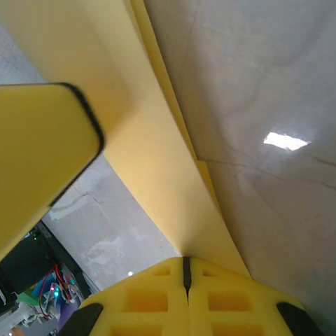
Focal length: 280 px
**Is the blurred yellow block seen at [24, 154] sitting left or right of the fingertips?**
Left

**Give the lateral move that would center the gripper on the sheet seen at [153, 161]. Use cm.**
1.1 cm to the left

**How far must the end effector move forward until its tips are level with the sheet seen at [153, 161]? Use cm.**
~0.7 cm

